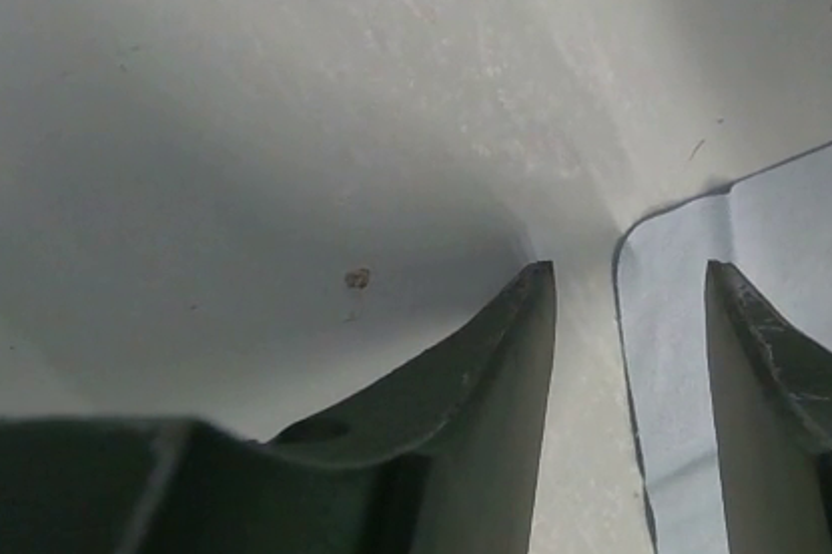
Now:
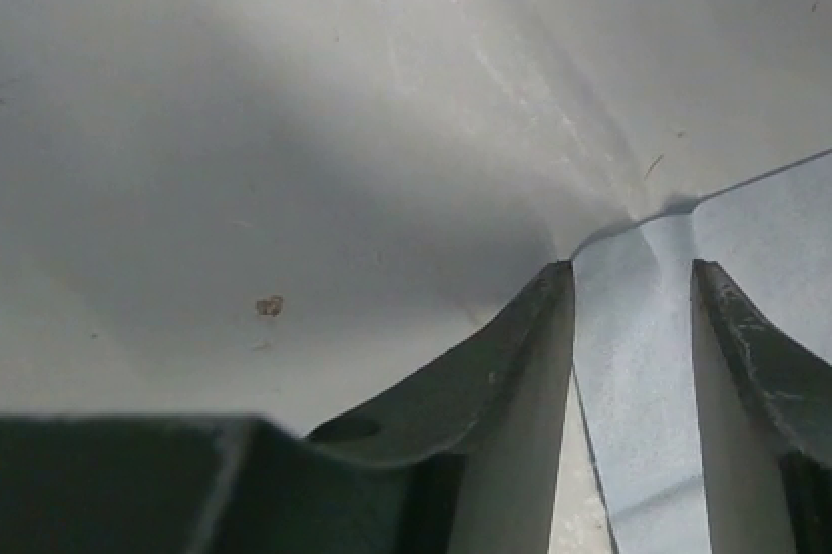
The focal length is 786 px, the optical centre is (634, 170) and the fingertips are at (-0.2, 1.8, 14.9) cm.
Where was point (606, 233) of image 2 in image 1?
[656, 211]
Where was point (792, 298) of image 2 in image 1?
[806, 277]
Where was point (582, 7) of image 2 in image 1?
out of view
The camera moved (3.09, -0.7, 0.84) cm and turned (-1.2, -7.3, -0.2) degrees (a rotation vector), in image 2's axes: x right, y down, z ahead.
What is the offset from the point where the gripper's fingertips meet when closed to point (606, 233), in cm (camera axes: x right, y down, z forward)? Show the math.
In image 1: (656, 211)
Lens distortion: small
Corrected for the turn = (656, 211) rotated by (1.2, 7.3, 0.2) degrees = (757, 195)
Disparity in x = 757 - 606 = 151 px
Pixels from centre = 757 - 634 = 123 px
Depth = (focal length · move right - pixels from centre · move ahead) / disparity = (786 · 3.09 - 123 · 0.84) / 151 = (2428.74 - 103.32) / 151 = 2325.42 / 151 = 15.4 cm
Right of the camera = (x - centre x) · depth / focal length = (606 - 634) · 15.4 / 786 = -0.5 cm
Down from the camera = (y - centre y) · depth / focal length = (233 - 170) · 15.4 / 786 = 1.2 cm
Offset = (right, down, depth) - fingertips = (-0.5, 1.2, 15.4) - (-0.2, 1.8, 14.9) = (-0.3, -0.6, 0.5) cm
Between the fingers? maybe
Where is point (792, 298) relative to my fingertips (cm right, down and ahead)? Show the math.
In image 1: (806, 277)
Lens distortion: small
Corrected for the turn = (806, 277) rotated by (1.2, 7.3, 0.2) degrees = (914, 265)
Disparity in x = 914 - 792 = 122 px
Pixels from centre = 914 - 634 = 280 px
Depth = (focal length · move right - pixels from centre · move ahead) / disparity = (786 · 3.09 - 280 · 0.84) / 122 = (2428.74 - 235.2) / 122 = 2193.54 / 122 = 18.0 cm
Right of the camera = (x - centre x) · depth / focal length = (792 - 634) · 18.0 / 786 = 3.6 cm
Down from the camera = (y - centre y) · depth / focal length = (298 - 170) · 18.0 / 786 = 2.9 cm
Offset = (right, down, depth) - fingertips = (3.6, 2.9, 18.0) - (-0.2, 1.8, 14.9) = (3.8, 1.1, 3.1) cm
Between the fingers? no
